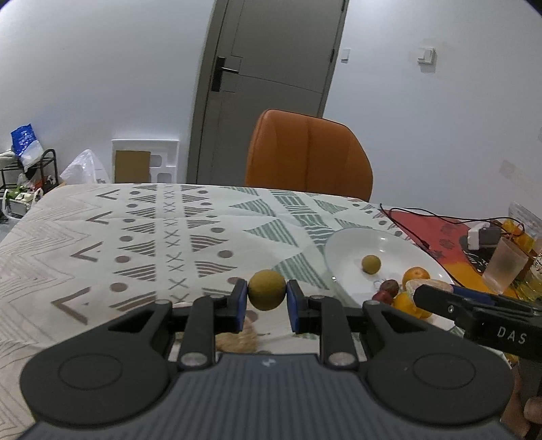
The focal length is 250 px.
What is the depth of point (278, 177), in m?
0.716
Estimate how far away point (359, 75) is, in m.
1.249
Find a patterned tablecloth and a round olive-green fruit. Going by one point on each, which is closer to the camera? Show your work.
Patterned tablecloth: at (142, 244), depth ≈ 28.4 cm
Round olive-green fruit: at (267, 293), depth ≈ 13.7 cm
Compare the depths: 13.7 < 28.4
Answer: round olive-green fruit
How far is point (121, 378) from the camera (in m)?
0.045
